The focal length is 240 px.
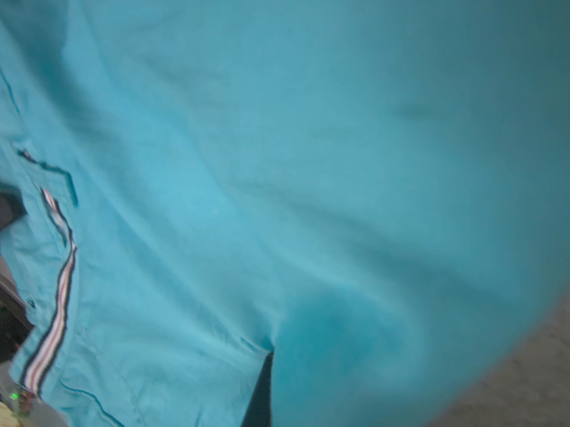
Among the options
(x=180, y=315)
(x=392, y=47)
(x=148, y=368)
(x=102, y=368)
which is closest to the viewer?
(x=392, y=47)

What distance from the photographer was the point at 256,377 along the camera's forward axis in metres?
0.11

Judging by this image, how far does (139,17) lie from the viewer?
0.288ft

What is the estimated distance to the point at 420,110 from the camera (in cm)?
6.6

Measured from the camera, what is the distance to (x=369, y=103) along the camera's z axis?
6.8 cm

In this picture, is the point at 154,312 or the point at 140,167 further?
the point at 154,312

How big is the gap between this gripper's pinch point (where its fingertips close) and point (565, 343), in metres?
0.08

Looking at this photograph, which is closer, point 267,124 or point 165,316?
point 267,124

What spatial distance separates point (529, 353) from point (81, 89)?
0.19 m

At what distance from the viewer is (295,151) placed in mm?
73

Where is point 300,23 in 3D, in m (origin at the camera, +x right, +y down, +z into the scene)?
(0.005, -0.050, 0.068)

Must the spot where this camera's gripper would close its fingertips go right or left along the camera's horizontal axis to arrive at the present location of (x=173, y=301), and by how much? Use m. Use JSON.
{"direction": "left", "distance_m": 0.056}

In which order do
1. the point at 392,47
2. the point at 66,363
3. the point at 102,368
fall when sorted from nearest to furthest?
the point at 392,47 < the point at 102,368 < the point at 66,363

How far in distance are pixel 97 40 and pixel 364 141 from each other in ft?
0.37

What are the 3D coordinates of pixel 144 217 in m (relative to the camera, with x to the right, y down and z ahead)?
(-0.061, 0.002, 0.106)

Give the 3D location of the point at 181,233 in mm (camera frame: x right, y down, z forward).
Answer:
(-42, 8, 99)

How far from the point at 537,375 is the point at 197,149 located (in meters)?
0.12

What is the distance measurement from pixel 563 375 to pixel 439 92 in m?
0.08

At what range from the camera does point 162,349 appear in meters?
0.13

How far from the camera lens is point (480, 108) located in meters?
0.06

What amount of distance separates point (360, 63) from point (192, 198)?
0.230 ft

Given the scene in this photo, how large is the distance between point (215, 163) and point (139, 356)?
5.08 inches

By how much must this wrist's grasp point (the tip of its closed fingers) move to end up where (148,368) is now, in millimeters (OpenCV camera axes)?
(-83, 31, 46)

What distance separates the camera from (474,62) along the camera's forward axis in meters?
0.06

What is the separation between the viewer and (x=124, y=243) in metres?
0.13

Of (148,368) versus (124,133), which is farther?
(148,368)

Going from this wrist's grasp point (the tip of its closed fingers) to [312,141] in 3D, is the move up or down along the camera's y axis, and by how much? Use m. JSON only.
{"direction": "up", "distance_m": 0.072}
